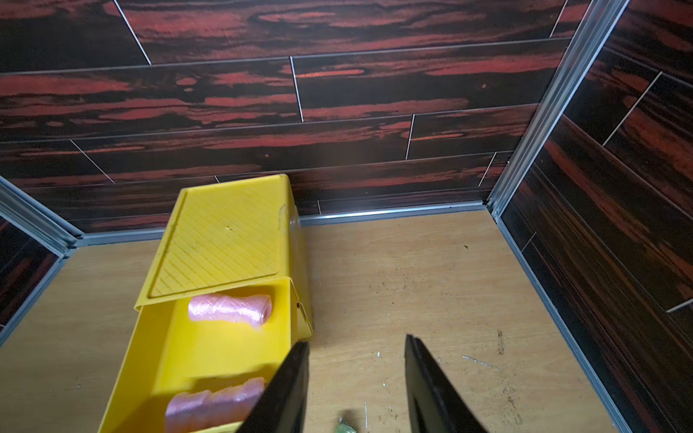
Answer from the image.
Measured along the approach axis, the fingertips are short of the pink roll at (x=208, y=307) by 7 inches.
The lateral offset of the pink roll at (x=208, y=307) from the gripper fingertips is 8 inches left.
